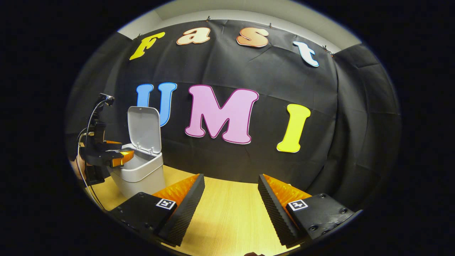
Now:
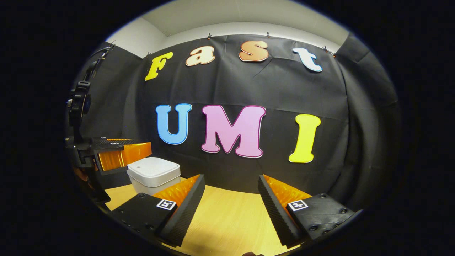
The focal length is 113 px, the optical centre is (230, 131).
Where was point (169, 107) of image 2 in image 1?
[151, 86]
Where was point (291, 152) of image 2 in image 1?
[279, 140]
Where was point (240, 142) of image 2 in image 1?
[228, 127]
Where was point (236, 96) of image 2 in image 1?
[229, 78]
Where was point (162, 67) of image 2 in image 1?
[151, 46]
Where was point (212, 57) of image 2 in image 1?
[207, 38]
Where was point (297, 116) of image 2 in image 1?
[289, 105]
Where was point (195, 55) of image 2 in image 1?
[188, 35]
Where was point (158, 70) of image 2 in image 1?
[146, 49]
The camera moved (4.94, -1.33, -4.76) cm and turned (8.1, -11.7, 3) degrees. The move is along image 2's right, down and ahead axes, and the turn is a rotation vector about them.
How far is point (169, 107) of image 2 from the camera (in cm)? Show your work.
In image 1: (151, 86)
Lens distortion: too large to triangulate
Depth ≈ 67.7 cm
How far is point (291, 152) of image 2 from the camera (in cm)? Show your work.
In image 1: (279, 140)
Lens distortion: too large to triangulate
Depth ≈ 53.6 cm
